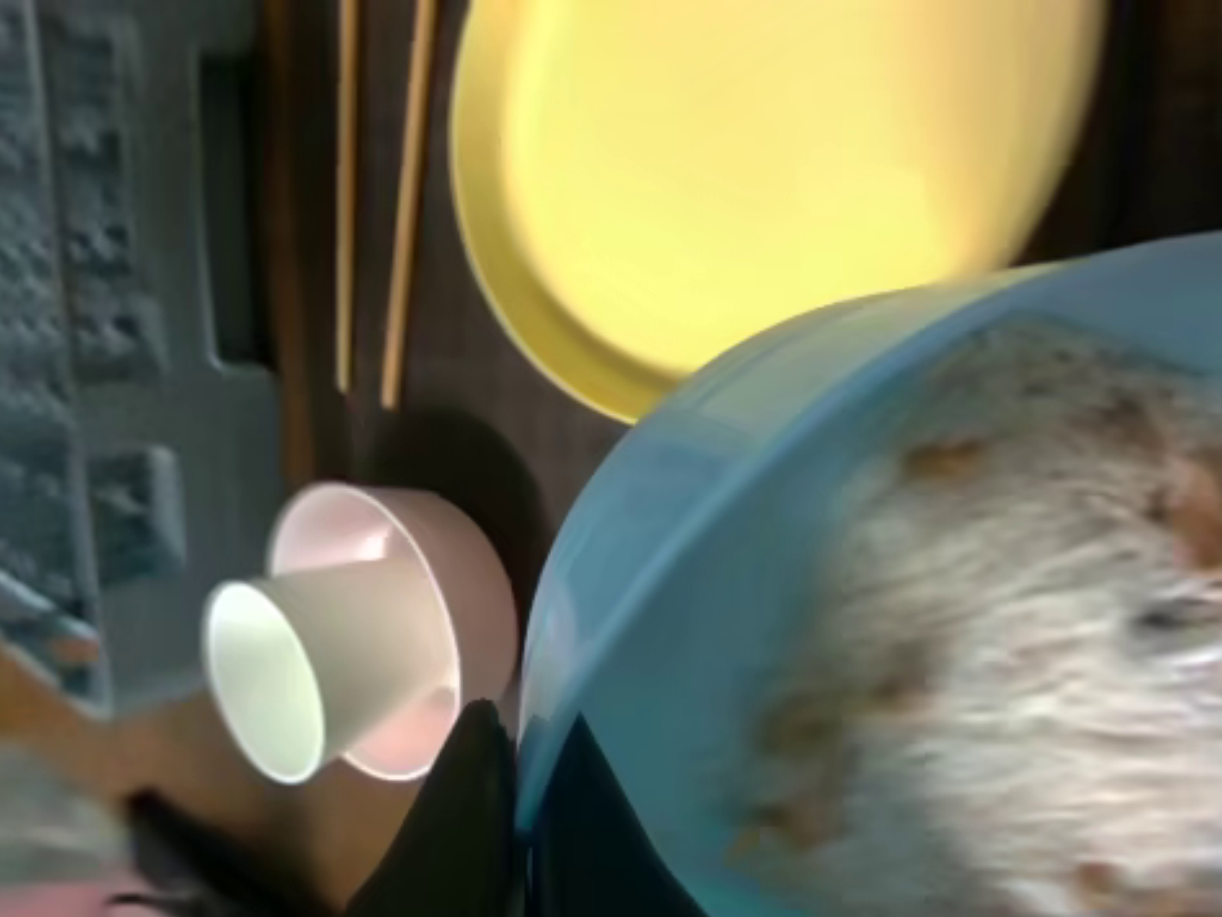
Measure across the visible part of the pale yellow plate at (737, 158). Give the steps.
Actual span ≈ 17.4 cm
Edge pixels: (458, 210), (1039, 210)
Apparent span = 1039 - 458 = 581 px
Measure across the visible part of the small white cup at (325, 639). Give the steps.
Actual span ≈ 6.3 cm
Edge pixels: (309, 572), (352, 745)
Apparent span = √((352 - 309)² + (745 - 572)²) = 178 px
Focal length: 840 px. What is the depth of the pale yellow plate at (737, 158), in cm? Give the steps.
Depth = focal length · actual span / apparent span = 840 · 17.4 / 581 = 25.2 cm
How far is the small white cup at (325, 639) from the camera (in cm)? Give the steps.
Depth = focal length · actual span / apparent span = 840 · 6.3 / 178 = 29.7 cm
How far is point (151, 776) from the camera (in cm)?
63.0
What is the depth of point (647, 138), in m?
0.26
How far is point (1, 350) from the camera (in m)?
0.62
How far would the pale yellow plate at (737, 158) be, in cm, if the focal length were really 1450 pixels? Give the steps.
Depth = focal length · actual span / apparent span = 1450 · 17.4 / 581 = 43.4 cm
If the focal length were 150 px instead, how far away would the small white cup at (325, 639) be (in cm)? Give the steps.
Depth = focal length · actual span / apparent span = 150 · 6.3 / 178 = 5.3 cm
